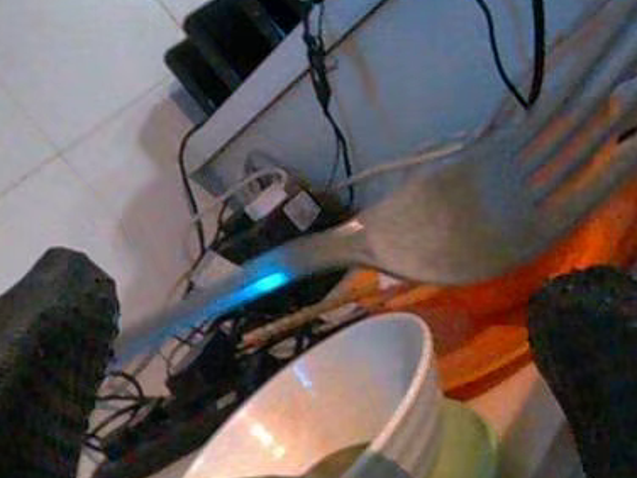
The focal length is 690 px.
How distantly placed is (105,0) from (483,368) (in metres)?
0.780

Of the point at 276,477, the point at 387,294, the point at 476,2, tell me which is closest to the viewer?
the point at 276,477

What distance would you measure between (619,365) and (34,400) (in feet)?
0.222

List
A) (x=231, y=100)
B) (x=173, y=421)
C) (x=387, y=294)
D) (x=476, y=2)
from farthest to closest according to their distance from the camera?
(x=231, y=100)
(x=173, y=421)
(x=476, y=2)
(x=387, y=294)

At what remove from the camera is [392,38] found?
0.574 metres

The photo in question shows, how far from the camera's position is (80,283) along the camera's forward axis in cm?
9.0

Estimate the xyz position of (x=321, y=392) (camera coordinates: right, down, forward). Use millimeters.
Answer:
(1, 81, 361)

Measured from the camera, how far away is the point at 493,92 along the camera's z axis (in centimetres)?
54.5

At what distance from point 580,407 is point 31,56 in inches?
35.21

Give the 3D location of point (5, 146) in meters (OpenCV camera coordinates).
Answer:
(-0.383, -0.113, 0.811)

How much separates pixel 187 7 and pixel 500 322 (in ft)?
2.463

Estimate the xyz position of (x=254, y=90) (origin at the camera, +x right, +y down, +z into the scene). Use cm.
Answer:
(-7.0, -16.0, 73.4)

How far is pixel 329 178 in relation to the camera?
2.509 ft

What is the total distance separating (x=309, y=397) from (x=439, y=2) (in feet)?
1.059

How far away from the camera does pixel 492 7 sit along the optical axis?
0.497m

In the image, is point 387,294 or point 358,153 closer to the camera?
point 387,294

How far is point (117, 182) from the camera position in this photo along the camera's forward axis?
0.869m

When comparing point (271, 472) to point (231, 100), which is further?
point (231, 100)

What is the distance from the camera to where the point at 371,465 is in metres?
0.256

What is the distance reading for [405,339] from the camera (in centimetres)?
33.6

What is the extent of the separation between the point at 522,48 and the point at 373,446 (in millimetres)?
351

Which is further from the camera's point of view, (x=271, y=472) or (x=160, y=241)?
(x=160, y=241)

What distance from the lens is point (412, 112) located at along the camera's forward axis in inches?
24.25
